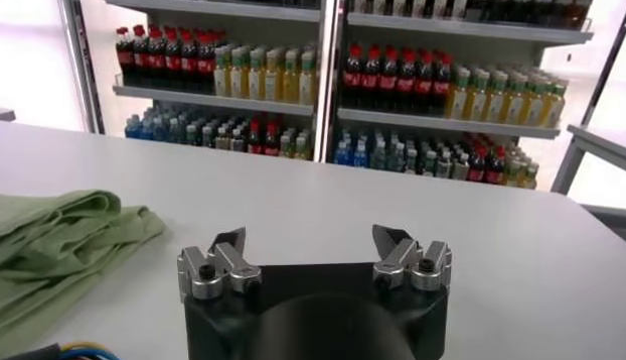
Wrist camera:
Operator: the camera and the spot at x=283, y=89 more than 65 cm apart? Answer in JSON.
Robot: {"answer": true}
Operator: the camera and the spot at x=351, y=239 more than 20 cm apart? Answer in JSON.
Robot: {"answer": true}
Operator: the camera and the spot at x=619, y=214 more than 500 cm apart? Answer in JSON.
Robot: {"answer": false}
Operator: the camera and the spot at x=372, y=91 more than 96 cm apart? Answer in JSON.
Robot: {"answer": true}
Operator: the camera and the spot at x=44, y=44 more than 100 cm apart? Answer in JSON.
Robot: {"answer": true}
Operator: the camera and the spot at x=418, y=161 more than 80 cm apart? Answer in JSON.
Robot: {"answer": true}
